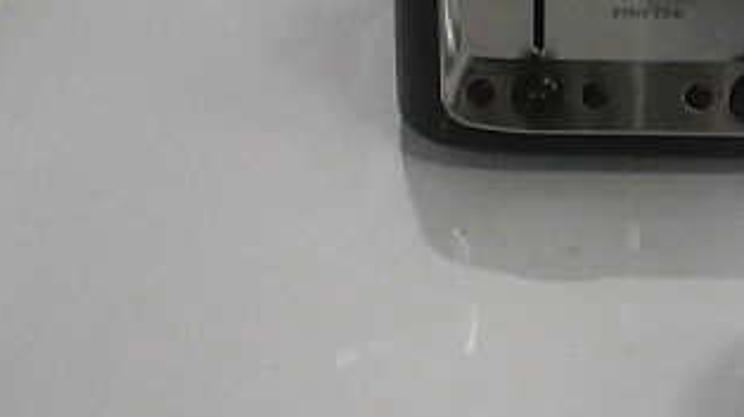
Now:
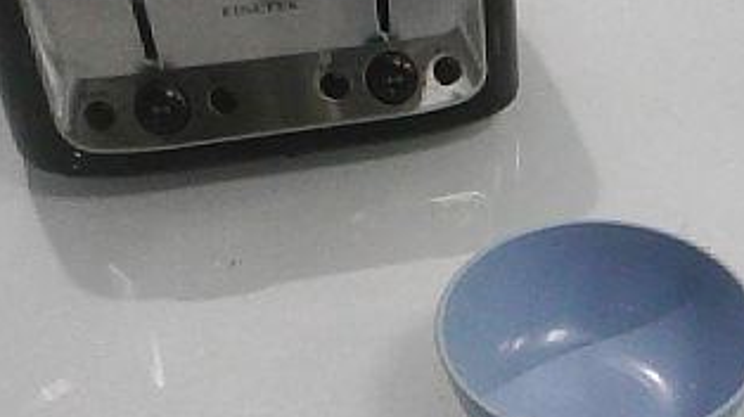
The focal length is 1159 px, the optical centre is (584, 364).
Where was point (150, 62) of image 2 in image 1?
[536, 50]
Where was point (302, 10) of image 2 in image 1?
[685, 20]
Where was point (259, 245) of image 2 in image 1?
[597, 237]
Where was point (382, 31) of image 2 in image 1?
out of view
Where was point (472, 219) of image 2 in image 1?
out of view
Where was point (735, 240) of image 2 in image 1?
out of view
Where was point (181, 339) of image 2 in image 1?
[515, 314]
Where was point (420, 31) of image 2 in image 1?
out of view
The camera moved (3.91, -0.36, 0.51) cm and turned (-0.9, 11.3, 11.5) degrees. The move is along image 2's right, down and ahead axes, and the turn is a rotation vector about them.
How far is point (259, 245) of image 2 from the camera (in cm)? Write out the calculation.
In image 1: (597, 237)
Lens distortion: small
Corrected for the turn = (597, 237) rotated by (0.9, -11.3, -11.5) degrees = (339, 239)
Disparity in x = 339 - 259 = 80 px
Pixels from centre = 339 - 584 = -245 px
Depth = (focal length * move right - pixels from centre * move ahead) / disparity = (1159 * 3.91 - (-245) * 0.51) / 80 = (4531.69 - (-124.95)) / 80 = 4656.64 / 80 = 58.2 cm
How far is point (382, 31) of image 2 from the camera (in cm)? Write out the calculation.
In image 1: out of view, so can't triangulate
Depth ≈ 60.5 cm
